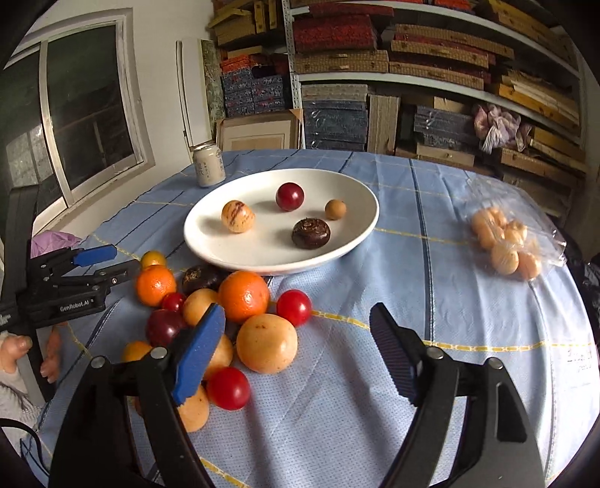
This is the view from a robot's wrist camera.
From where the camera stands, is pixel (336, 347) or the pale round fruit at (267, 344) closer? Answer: pale round fruit at (267, 344)
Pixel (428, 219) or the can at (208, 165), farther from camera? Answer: can at (208, 165)
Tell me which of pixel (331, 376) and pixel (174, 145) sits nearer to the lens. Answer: pixel (331, 376)
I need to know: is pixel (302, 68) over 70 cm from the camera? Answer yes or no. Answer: yes
